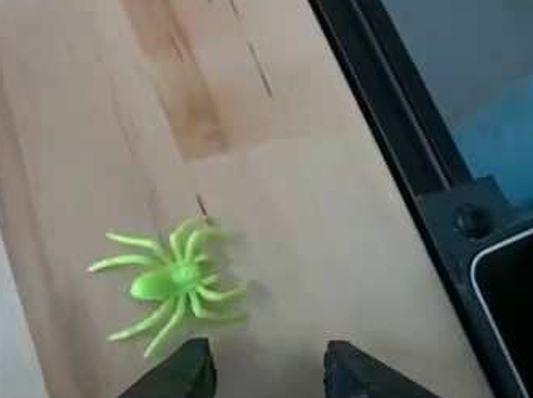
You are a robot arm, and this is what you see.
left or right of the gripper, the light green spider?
left
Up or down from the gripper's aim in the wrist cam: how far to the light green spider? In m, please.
0.015 up
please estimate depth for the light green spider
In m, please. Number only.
0.115
